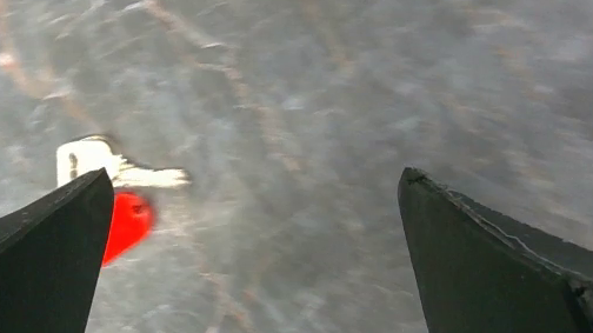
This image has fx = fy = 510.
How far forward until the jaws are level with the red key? Only counting the approach direction, the red key is forward of the fingertip plane by 20 millimetres.
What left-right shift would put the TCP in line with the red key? Lining my fingers up with the red key takes a sideways move of 51 millimetres left.
